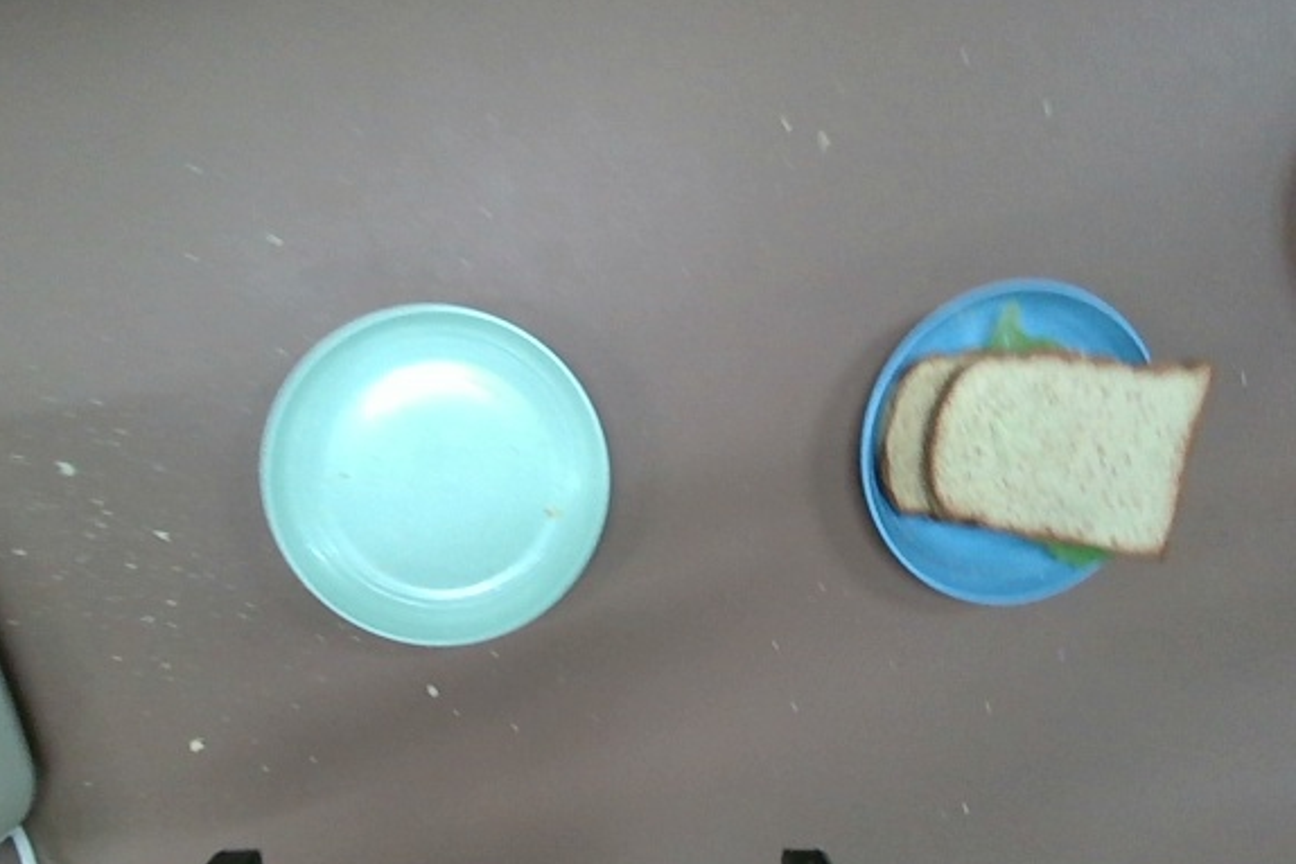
(1) I'd like to know the width of the sandwich at (x=1062, y=452). In mm, please.
Solution: 107 mm
(2) Find the real distance, not the image one, between the sandwich at (x=1062, y=452) and the blue plate at (x=981, y=576). In mm, please.
Solution: 99 mm
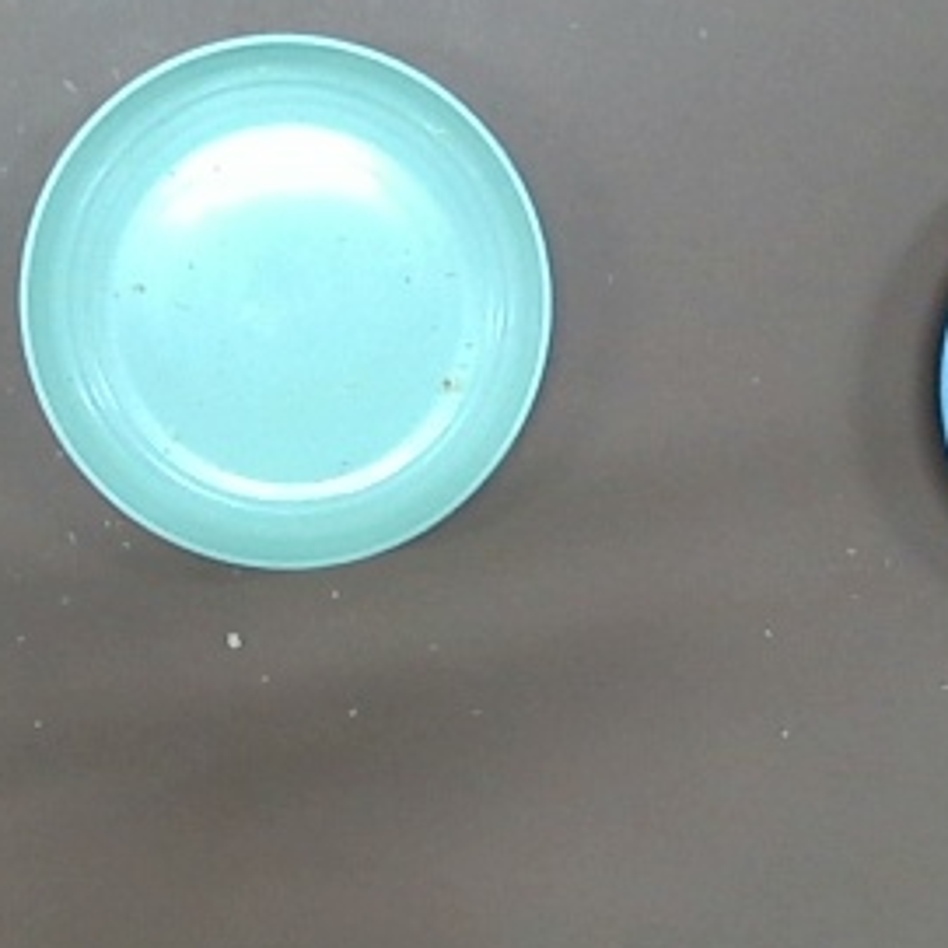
(3) I'd like to know the width of the mint plate at (x=288, y=302). In mm, please.
Solution: 201 mm
